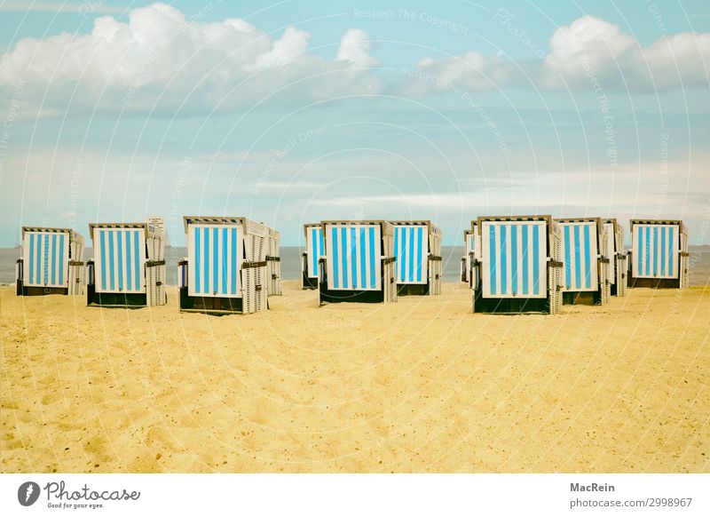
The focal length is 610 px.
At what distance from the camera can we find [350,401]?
323 inches

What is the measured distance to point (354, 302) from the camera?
18203 mm

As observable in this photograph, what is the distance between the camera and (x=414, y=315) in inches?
548

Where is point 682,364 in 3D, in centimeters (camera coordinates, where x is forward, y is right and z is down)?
(953, 509, 165)

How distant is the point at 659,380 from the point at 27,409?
8.83 metres

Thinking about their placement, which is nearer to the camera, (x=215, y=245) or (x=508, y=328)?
(x=508, y=328)

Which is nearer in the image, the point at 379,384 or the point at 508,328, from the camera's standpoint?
the point at 379,384

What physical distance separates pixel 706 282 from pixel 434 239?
1934cm

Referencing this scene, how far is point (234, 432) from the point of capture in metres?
7.46

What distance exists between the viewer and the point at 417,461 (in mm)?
6996

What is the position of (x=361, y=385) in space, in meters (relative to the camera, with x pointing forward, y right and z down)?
(8.72, 0.09, 1.80)

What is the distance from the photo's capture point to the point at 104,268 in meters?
17.8

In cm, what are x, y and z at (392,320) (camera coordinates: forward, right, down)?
(1248, 77, 126)

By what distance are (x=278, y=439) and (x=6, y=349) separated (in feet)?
17.9

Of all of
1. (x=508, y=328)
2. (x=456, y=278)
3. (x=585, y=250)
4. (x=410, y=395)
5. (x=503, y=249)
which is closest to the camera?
(x=410, y=395)

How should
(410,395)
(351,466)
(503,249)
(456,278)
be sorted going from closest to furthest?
(351,466), (410,395), (503,249), (456,278)

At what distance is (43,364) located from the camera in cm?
941

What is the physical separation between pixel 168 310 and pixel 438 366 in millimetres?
9573

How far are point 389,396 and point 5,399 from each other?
5.16 m

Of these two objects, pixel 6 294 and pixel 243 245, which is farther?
pixel 6 294

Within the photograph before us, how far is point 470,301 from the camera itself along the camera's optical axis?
18438 mm

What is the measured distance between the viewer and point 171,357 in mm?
9781

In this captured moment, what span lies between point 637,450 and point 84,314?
13.1 m
